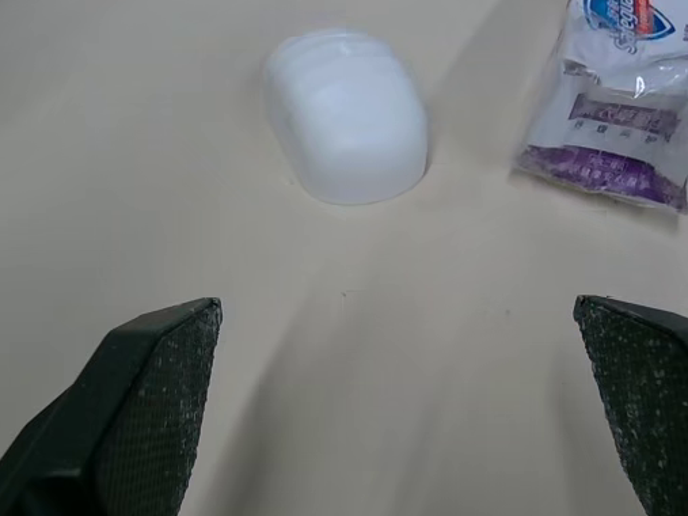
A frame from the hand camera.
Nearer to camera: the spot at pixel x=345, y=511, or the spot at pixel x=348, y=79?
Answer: The closer one is the spot at pixel x=345, y=511.
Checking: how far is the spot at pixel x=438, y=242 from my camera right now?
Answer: Roughly 16.9 centimeters.
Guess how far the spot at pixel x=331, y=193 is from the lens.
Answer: 17.6 centimeters.
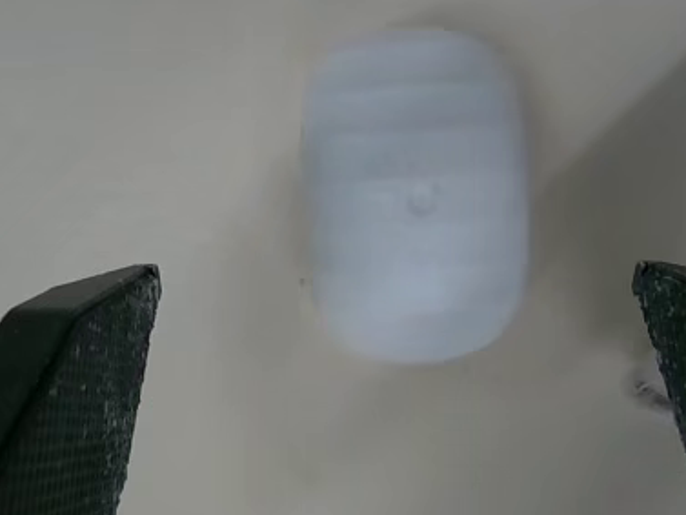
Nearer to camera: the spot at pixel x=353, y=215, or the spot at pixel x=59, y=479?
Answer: The closer one is the spot at pixel x=59, y=479.
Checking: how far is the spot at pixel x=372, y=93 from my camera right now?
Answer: Roughly 14.9 centimeters.
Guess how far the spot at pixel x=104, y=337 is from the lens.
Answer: 8.0 centimeters.
